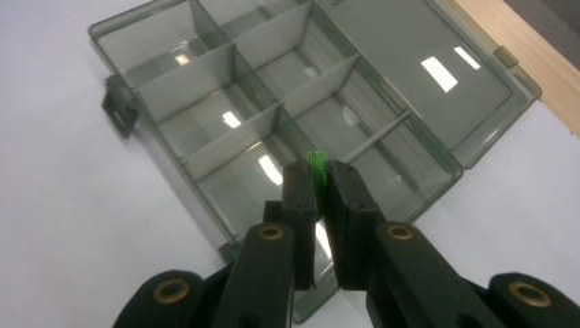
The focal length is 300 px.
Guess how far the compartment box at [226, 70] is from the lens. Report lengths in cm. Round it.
Approx. 19 centimetres.
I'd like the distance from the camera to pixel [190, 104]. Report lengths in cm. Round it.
Approx. 20 centimetres.
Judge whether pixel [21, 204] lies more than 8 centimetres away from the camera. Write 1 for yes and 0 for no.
1
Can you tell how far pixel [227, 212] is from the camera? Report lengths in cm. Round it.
Approx. 18 centimetres.
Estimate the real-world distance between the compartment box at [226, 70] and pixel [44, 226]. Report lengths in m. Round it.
Approx. 0.14 metres.
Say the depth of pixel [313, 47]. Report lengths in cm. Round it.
Approx. 23 centimetres.
